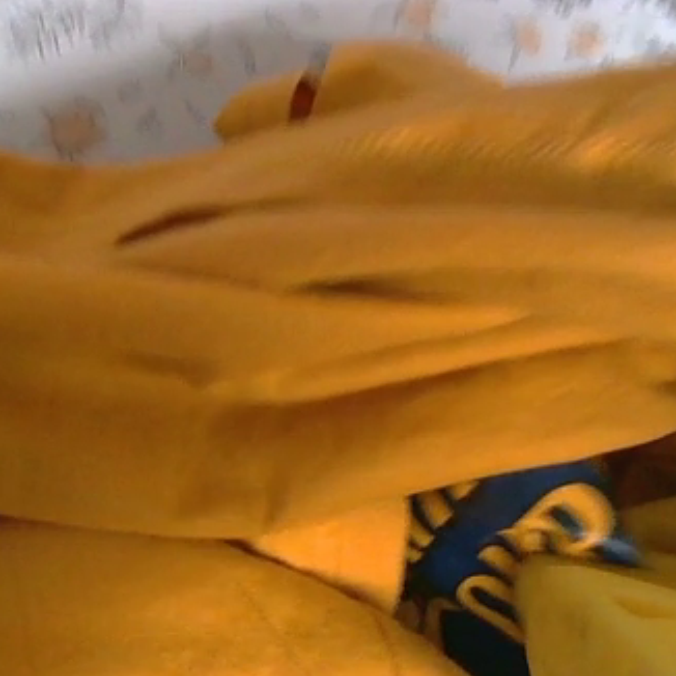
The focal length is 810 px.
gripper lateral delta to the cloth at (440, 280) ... Right 3.5 cm.
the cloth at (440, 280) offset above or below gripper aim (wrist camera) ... Up 1.3 cm.
